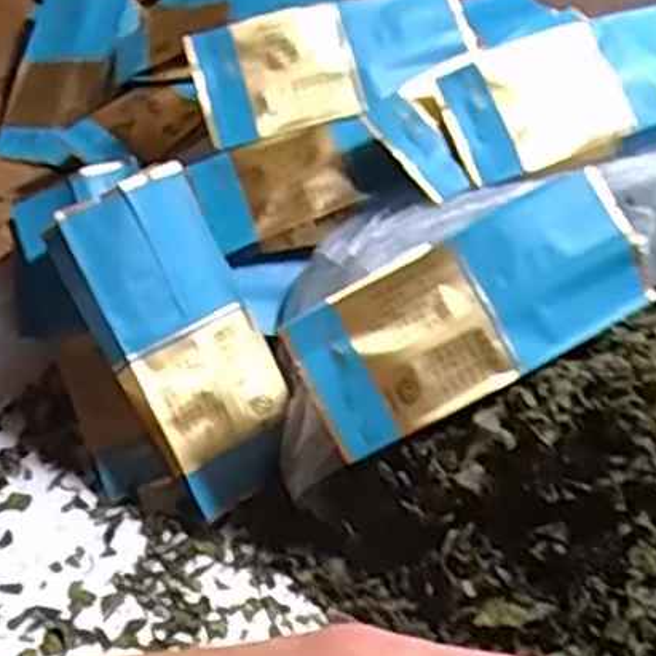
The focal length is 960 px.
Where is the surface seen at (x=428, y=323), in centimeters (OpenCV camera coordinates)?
(3.6, -0.2, 34.6)

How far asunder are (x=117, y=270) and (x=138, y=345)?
1.16 inches

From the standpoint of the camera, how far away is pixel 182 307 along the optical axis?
370 millimetres

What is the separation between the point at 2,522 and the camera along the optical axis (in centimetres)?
36.6

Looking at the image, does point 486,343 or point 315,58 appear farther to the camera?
point 315,58

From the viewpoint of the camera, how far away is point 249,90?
1.473 feet

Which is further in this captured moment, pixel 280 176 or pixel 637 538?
pixel 280 176

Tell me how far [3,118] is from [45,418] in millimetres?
228

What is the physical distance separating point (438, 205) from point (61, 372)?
17.2 cm

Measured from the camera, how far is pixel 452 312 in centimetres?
34.6

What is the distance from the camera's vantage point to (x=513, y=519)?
0.340 m

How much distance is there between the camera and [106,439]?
391 millimetres

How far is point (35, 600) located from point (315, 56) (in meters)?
0.266

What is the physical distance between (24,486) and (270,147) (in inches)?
7.17

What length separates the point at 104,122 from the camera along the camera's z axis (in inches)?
19.96

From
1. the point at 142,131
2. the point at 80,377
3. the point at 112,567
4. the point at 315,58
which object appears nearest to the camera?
the point at 112,567

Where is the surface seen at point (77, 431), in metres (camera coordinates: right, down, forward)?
(-0.103, 0.043, 0.391)

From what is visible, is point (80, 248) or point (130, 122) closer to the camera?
point (80, 248)

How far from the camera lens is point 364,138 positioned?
17.32 inches

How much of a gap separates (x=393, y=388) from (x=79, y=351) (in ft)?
0.475

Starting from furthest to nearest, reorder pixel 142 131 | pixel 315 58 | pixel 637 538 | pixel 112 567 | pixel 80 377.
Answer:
pixel 142 131 > pixel 315 58 > pixel 80 377 > pixel 112 567 > pixel 637 538

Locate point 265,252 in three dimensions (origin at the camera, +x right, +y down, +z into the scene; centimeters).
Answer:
(-2.7, -3.2, 42.1)

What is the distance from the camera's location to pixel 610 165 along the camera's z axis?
0.402 metres
